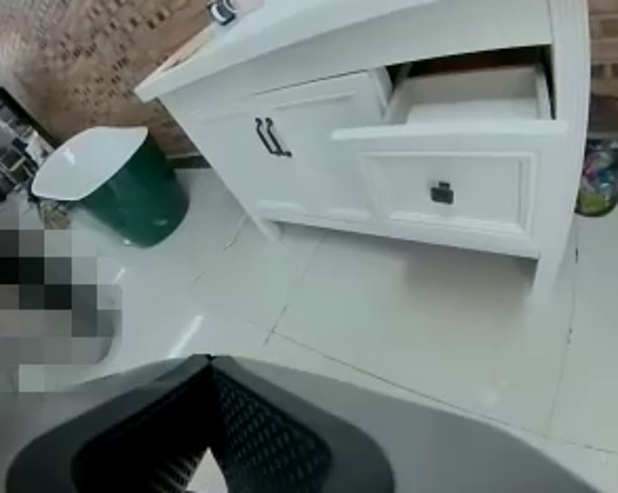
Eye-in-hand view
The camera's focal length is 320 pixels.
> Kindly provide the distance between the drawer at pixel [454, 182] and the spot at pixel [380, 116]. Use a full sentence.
The distance of the drawer at pixel [454, 182] from the spot at pixel [380, 116] is about 0.251 metres.
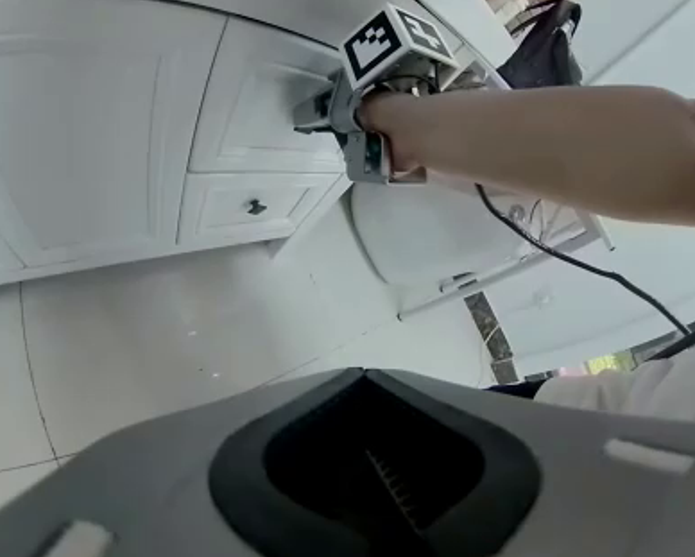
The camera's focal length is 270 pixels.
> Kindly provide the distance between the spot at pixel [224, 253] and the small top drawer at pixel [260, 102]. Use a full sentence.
The distance of the spot at pixel [224, 253] from the small top drawer at pixel [260, 102] is about 0.555 metres.
